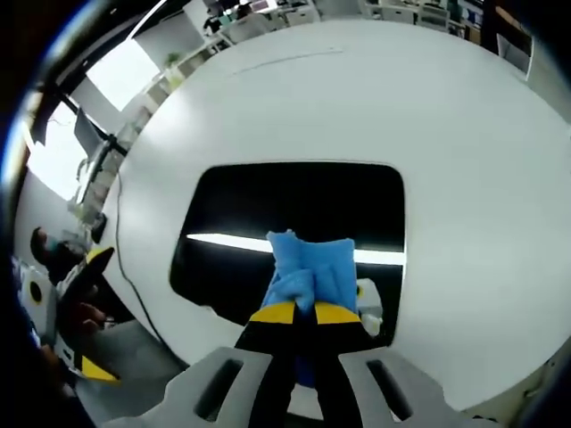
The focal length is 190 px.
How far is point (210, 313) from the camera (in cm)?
15.0
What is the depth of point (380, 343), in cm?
10.1
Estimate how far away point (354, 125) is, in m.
0.186
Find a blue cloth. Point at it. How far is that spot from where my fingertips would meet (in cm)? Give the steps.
Where the fingertips would meet: pixel (310, 294), depth: about 12.8 cm
Blue cloth: pixel (314, 272), depth: about 11.1 cm
Forward = object depth - fingertip depth = 11.1 - 12.8 = -1.7 cm
Right of the fingertips: about 0.1 cm
Down from the fingertips: about -2.2 cm
Total distance = sqrt(forward^2 + right^2 + down^2) = sqrt((-1.7)^2 + 0.1^2 + (-2.2)^2) = 2.8 cm
